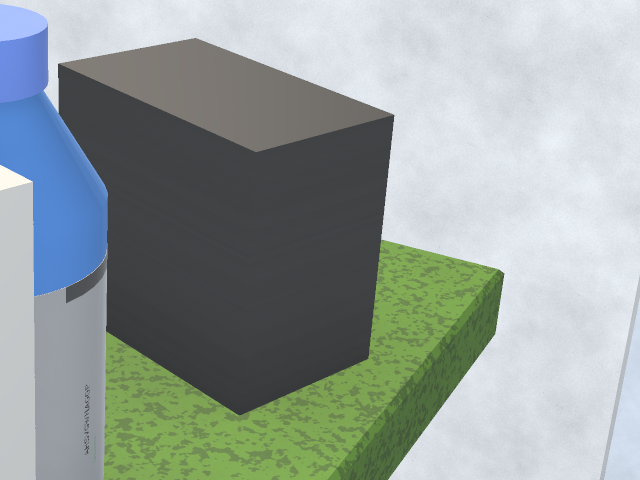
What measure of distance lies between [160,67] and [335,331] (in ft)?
0.319

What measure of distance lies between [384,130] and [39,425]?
144 mm

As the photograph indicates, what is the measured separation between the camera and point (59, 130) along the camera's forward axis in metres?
0.291

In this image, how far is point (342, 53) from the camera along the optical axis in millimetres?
812

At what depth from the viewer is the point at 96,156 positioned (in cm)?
40.9

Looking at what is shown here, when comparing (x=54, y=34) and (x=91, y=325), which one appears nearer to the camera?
(x=91, y=325)

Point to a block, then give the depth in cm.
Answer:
(233,215), 37.0 cm

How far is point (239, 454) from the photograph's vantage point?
1.221 ft

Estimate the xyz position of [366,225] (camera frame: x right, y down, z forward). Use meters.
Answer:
(0.014, -0.004, 0.402)

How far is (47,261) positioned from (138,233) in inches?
4.77

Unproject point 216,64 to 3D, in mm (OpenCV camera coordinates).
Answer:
(-32, -55, 423)

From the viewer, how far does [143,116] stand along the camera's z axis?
1.272 feet

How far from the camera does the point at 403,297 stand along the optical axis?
1.535 ft

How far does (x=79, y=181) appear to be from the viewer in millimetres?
291

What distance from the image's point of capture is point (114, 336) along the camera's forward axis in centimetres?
42.7

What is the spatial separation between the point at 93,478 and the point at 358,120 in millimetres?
129

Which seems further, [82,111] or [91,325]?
[82,111]

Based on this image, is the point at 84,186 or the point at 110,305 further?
the point at 110,305
